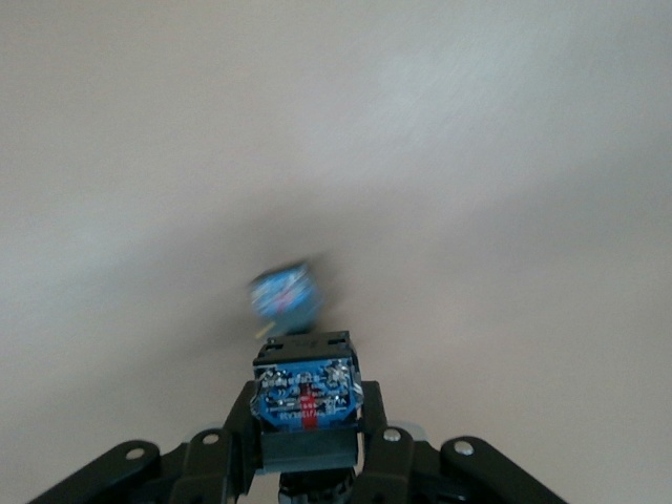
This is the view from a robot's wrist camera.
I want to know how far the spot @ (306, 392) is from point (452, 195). 19.7 centimeters
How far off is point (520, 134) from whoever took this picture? 27.5 centimeters
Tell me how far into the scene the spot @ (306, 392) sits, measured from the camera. 13.3 centimeters
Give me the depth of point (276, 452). 13.3 centimeters
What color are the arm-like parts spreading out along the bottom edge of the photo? black
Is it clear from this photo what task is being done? No, no task is clear
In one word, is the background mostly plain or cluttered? plain
